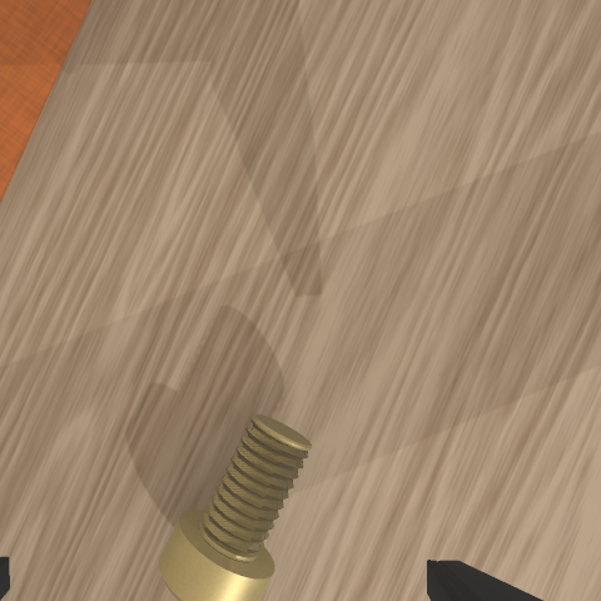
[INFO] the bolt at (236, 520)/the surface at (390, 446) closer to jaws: The bolt at (236, 520).
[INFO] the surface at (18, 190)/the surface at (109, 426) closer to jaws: The surface at (109, 426).
